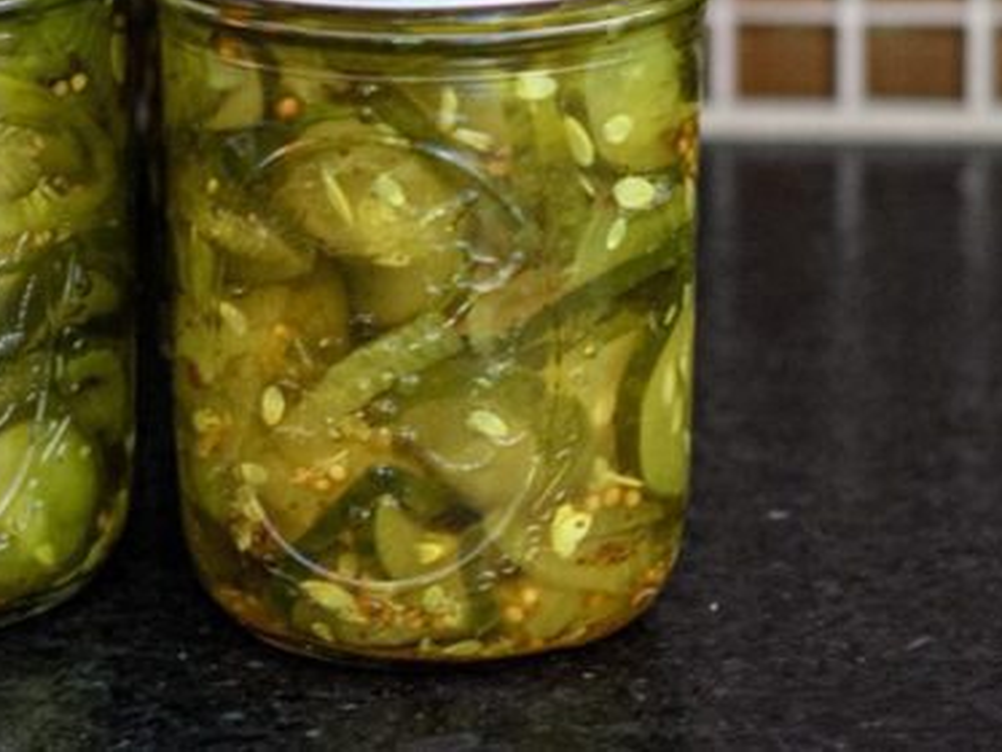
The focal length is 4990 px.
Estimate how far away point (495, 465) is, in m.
0.773
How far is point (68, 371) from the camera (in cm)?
80.6
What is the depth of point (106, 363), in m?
0.814
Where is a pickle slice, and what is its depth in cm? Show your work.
Pixel: (667, 412)
Endpoints: (654, 492), (689, 294)
Span in pixels = √((689 - 654)² + (492 - 294)²) = 201 px
Actual span ≈ 3.2 cm
Depth = focal length · actual span / span in pixels = 4990 · 3.2 / 201 = 79.4 cm
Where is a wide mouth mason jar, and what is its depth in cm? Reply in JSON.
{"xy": [428, 200], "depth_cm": 76.1}
